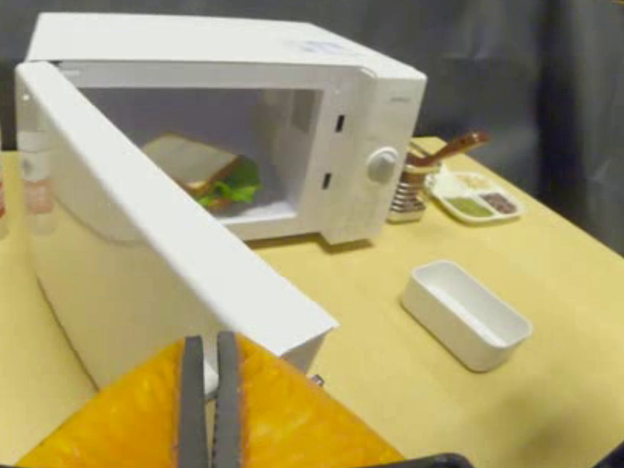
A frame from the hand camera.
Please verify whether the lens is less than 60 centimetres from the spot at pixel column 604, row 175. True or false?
false
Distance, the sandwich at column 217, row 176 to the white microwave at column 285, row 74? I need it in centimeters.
21.1 centimetres
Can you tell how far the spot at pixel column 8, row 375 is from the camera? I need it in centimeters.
36.9 centimetres
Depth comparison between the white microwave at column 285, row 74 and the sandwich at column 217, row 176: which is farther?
the sandwich
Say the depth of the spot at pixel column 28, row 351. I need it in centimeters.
40.3 centimetres
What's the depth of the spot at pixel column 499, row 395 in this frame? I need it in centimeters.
48.5 centimetres
